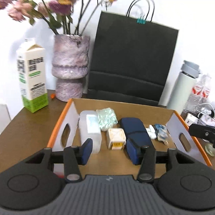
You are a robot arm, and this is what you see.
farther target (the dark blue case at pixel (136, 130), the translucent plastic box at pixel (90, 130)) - The dark blue case
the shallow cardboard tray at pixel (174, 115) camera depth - 35 cm
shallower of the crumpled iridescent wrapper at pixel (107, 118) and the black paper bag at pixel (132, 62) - The crumpled iridescent wrapper
